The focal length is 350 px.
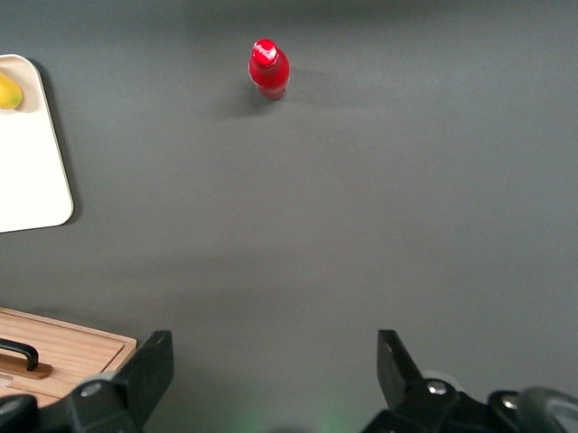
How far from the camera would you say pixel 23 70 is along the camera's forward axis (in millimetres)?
530

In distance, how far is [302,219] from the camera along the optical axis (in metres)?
0.588

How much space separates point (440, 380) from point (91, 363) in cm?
61.7

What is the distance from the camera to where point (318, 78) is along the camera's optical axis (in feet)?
1.782

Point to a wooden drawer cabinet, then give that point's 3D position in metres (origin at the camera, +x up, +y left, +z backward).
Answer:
[54, 348], at (-0.215, 0.389, -0.562)

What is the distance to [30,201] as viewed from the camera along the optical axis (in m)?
0.570

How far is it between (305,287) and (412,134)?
0.313 metres

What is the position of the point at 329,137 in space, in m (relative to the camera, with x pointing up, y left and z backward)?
(0.128, -0.058, -0.562)

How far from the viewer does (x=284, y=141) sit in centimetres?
56.1

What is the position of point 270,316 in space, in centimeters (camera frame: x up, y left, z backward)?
(-17.8, 4.0, -62.3)

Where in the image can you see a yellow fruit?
(7, 90)

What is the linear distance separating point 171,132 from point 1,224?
12.95 inches

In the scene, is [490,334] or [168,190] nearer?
[168,190]

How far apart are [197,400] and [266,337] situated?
186 mm

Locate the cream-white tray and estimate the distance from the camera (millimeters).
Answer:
(36, 171), 560 millimeters

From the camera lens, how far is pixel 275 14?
20.59 inches

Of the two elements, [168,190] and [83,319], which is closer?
[168,190]

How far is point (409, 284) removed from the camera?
61.7 centimetres

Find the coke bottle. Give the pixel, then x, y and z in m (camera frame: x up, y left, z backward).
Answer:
(270,69), at (0.165, 0.025, -0.386)

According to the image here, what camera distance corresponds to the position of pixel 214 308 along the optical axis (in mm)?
617
